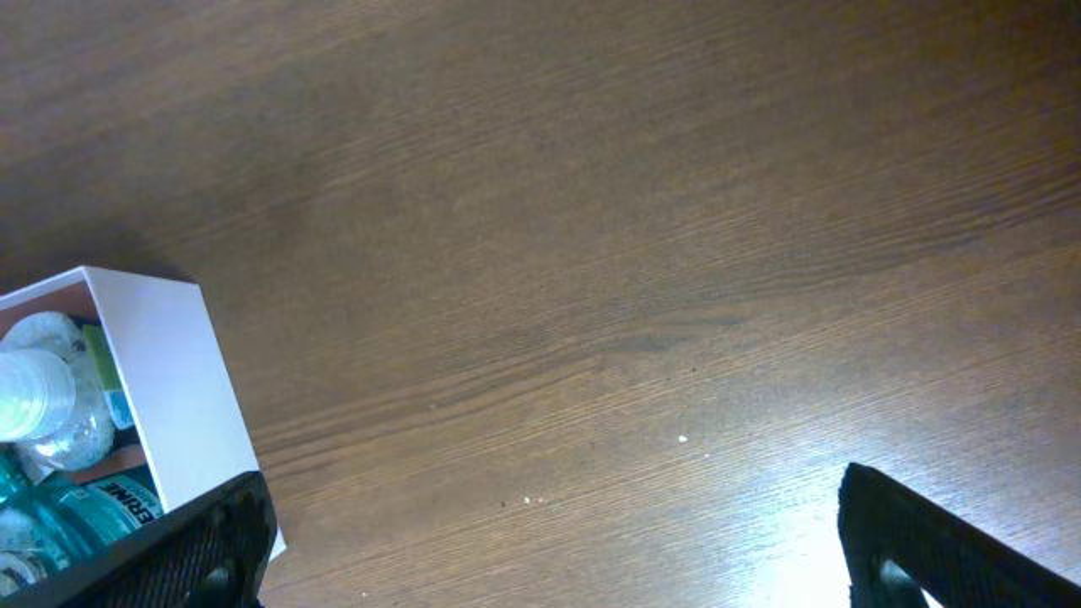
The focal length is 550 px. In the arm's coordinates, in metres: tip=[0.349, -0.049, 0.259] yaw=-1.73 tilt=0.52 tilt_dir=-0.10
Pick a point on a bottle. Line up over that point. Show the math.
Bottle: pixel (58, 421)
Spot straight below the gripper: (550, 393)
Error right in the image ≈ -0.232 m
Error up in the image ≈ -0.008 m
Image right, in the arm's axes = (cos(yaw), sin(yaw)) = (cos(-1.73), sin(-1.73)) = (-0.159, -0.987)
Image up, in the arm's axes = (-sin(yaw), cos(yaw)) = (0.987, -0.159)
Move = error right · image right + error up · image up = -0.232 · (-0.159, -0.987) + (-0.008) · (0.987, -0.159) = (0.029, 0.230) m
Goal = tip + move = (0.349, -0.049) + (0.029, 0.230) = (0.378, 0.181) m
Distance to move = √(0.029² + 0.230²) = 0.232 m
Lined up to begin with (within 0.02 m)? 0.232 ≥ 0.02, so no
